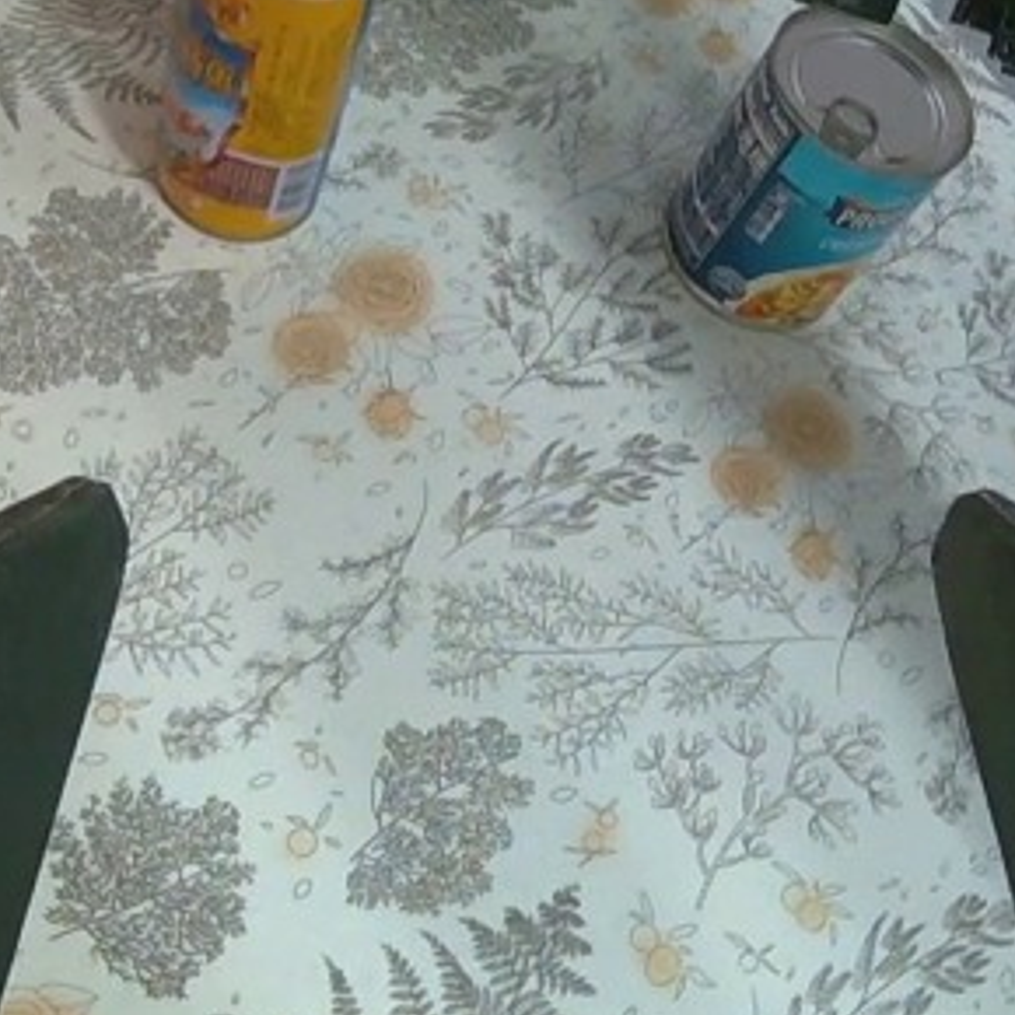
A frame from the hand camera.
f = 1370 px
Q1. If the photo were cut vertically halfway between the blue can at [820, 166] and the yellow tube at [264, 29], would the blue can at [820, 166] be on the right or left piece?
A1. right

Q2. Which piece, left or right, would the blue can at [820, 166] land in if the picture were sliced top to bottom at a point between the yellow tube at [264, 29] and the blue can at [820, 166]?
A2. right

